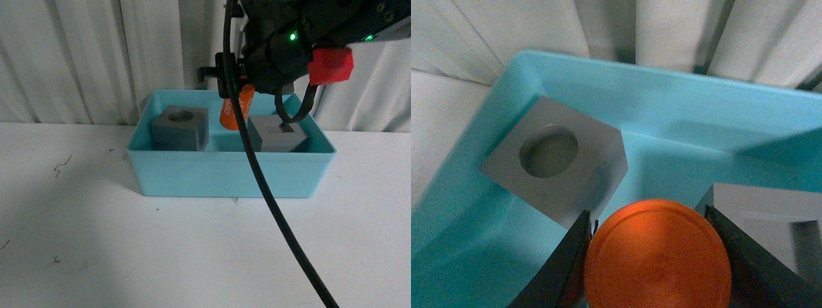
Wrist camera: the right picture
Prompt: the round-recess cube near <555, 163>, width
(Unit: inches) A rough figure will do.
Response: 4 in

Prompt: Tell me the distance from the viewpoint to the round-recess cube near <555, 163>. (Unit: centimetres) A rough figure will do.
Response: 21 cm

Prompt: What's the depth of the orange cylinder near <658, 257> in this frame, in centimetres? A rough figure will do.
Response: 8 cm

